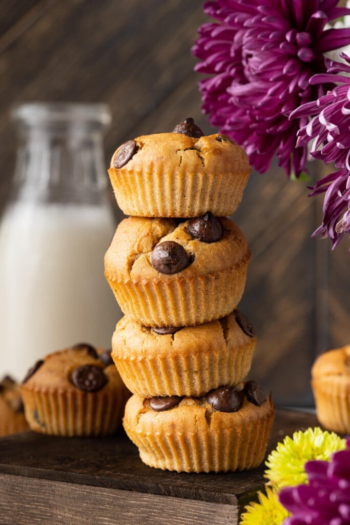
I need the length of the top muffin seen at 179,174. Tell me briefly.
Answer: It's 68 millimetres long.
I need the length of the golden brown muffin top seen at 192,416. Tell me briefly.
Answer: It's 72 millimetres long.
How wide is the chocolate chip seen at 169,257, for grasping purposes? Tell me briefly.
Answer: Probably around 17 millimetres.
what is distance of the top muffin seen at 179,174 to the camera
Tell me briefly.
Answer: Depth: 523 millimetres.
